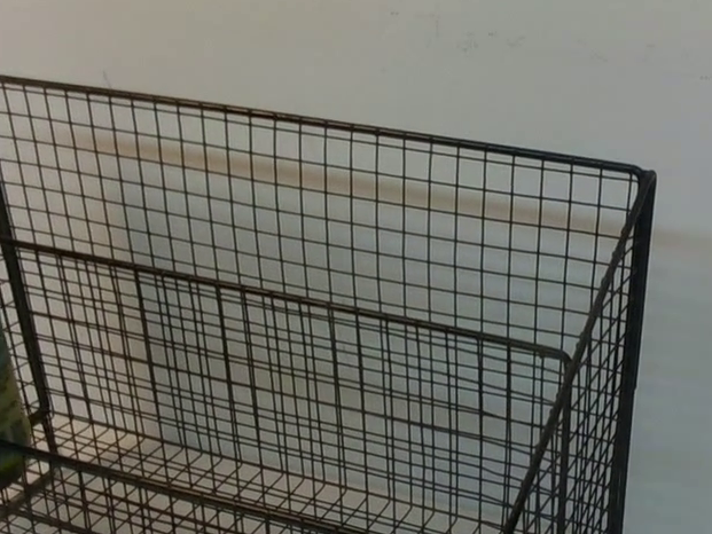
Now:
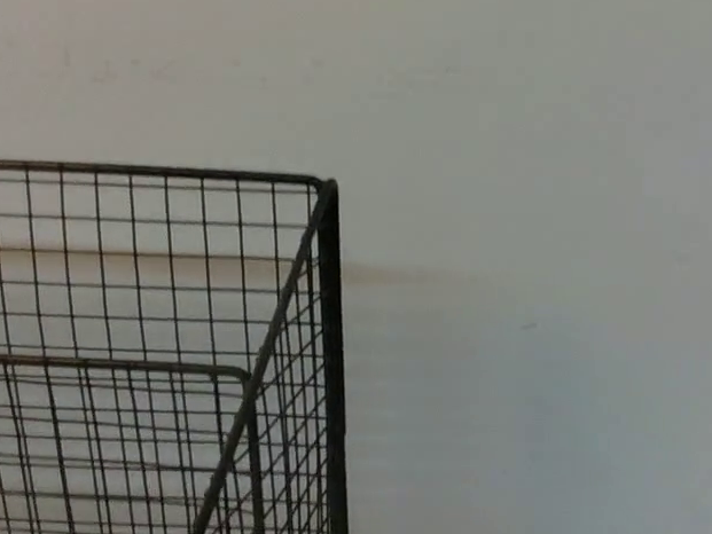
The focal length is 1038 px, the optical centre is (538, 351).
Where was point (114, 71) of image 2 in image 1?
[481, 64]
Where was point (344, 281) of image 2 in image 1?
[651, 259]
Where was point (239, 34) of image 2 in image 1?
[588, 40]
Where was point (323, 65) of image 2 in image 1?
[658, 71]
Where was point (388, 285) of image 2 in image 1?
[690, 266]
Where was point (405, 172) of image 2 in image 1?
out of view
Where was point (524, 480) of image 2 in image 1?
out of view
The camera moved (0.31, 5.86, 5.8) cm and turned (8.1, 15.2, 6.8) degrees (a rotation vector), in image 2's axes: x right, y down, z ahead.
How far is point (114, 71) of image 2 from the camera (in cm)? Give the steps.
Match in image 1: (481, 64)
Lens distortion: small
Corrected for the turn = (481, 64) rotated by (-8.1, -15.2, -6.8) degrees = (173, 232)
Disparity in y = 232 - 71 = 161 px
Pixels from centre = 232 - 351 = -119 px
Depth = (focal length × move down - pixels from centre × move ahead) / disparity = (1038 × 5.86 - (-119) × 5.8) / 161 = (6082.68 - (-690.2)) / 161 = 6772.88 / 161 = 42.1 cm
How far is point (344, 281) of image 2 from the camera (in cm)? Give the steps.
Match in image 1: (651, 259)
Lens distortion: small
Corrected for the turn = (651, 259) rotated by (-8.1, -15.2, -6.8) degrees = (371, 410)
Disparity in y = 410 - 281 = 129 px
Pixels from centre = 410 - 351 = 59 px
Depth = (focal length × move down - pixels from centre × move ahead) / disparity = (1038 × 5.86 - 59 × 5.8) / 129 = (6082.68 - 342.2) / 129 = 5740.48 / 129 = 44.5 cm
